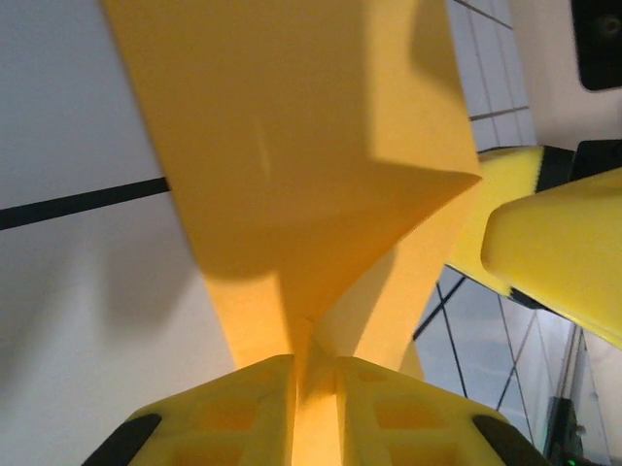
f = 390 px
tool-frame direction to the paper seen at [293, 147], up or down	up
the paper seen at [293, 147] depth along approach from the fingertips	6.9 centimetres
